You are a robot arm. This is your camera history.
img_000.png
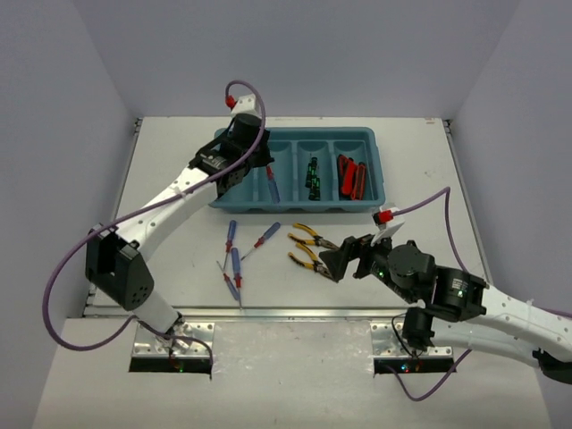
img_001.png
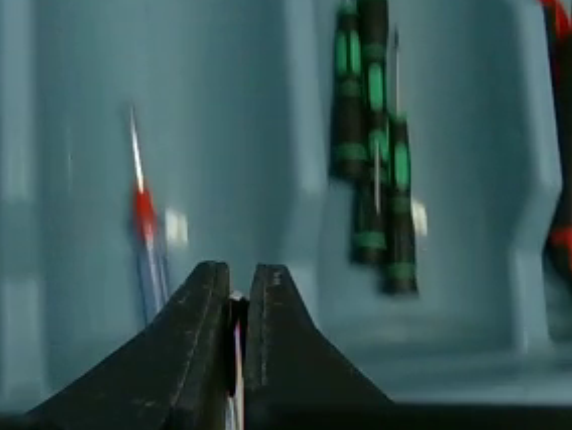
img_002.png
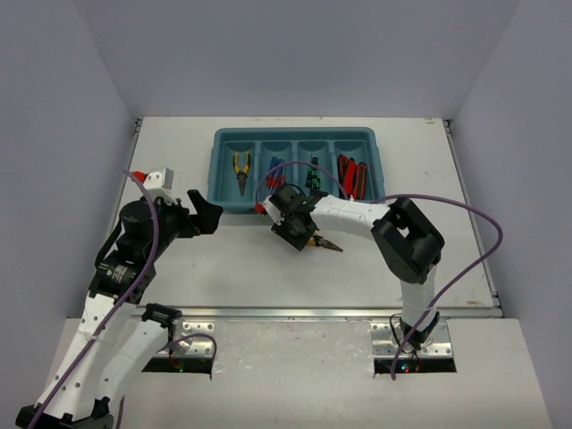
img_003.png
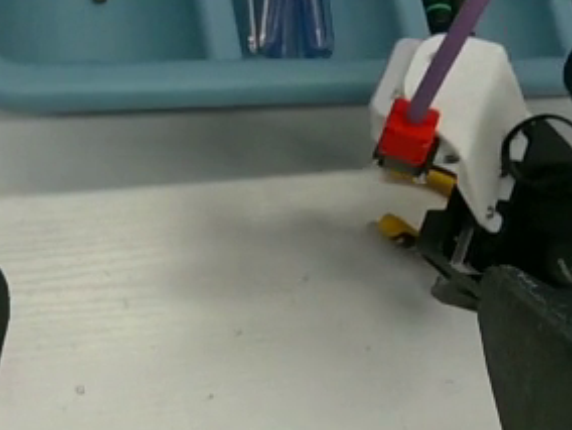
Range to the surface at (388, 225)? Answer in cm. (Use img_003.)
45.1 cm
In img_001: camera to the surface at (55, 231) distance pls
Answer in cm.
34.9 cm
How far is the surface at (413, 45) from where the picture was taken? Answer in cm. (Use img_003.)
31.5 cm
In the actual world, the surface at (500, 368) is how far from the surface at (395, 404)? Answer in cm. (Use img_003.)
31.1 cm
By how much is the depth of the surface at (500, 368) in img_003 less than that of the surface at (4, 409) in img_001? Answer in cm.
16.8 cm
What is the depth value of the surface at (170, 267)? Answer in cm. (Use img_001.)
37.4 cm
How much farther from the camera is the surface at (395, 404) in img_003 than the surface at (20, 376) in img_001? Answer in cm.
12.6 cm
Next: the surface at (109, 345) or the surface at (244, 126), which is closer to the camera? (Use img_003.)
The surface at (109, 345)
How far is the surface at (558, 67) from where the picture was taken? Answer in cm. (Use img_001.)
42.1 cm
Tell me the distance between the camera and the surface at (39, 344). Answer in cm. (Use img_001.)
31.7 cm
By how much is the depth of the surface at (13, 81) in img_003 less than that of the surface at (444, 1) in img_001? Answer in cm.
13.0 cm
